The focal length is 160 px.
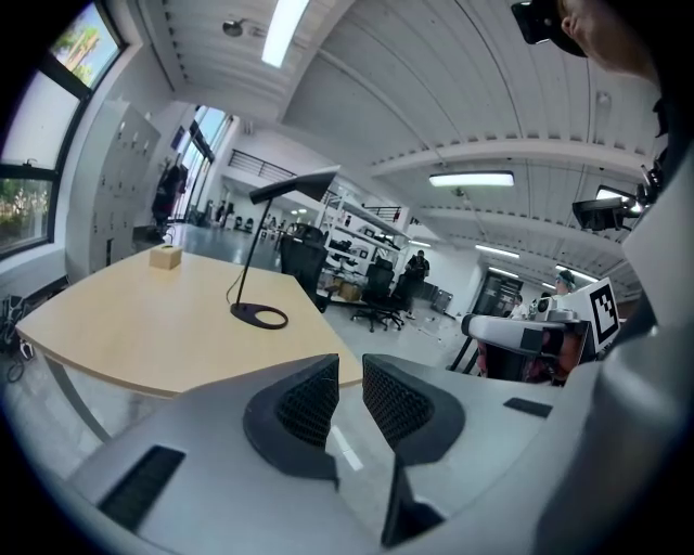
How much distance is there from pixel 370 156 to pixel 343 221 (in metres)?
1.341

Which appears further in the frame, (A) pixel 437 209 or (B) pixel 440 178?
(A) pixel 437 209

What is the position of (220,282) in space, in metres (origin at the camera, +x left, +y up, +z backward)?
(0.600, -0.034, -0.656)

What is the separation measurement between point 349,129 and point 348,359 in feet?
9.471

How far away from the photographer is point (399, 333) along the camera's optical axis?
9.149 ft

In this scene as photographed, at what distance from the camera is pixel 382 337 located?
2.427m

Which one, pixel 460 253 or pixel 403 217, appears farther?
pixel 460 253

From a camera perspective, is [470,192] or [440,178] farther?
[470,192]

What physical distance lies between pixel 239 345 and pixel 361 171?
11.246ft

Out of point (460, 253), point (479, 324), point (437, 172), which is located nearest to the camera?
point (479, 324)

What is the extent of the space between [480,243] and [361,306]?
163.98 inches

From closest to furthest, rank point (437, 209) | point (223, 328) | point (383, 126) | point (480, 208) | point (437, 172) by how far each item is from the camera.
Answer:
point (223, 328)
point (383, 126)
point (437, 172)
point (480, 208)
point (437, 209)

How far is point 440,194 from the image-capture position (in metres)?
2.916

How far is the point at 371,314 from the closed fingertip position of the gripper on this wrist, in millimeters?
2834

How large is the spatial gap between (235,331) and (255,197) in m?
0.410

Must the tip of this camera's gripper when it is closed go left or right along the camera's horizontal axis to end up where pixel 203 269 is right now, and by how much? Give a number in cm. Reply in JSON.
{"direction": "left", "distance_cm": 76.9}

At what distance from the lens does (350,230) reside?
2.759m

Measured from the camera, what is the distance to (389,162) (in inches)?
97.08

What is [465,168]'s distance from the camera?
6.037 ft

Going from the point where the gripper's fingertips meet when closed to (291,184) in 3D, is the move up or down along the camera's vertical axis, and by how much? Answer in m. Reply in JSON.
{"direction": "up", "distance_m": 0.330}

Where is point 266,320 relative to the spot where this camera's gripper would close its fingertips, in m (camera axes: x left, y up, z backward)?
(0.298, -0.106, -0.422)

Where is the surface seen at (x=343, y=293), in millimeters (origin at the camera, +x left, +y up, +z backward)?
(104, -341, -3079)

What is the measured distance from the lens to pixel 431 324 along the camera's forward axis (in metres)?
3.866

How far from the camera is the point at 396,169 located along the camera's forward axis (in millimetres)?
2425

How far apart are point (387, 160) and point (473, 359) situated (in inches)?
129.12

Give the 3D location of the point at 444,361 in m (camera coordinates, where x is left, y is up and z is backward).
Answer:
(-1.515, -1.375, -2.217)

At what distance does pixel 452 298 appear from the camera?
4.919 m
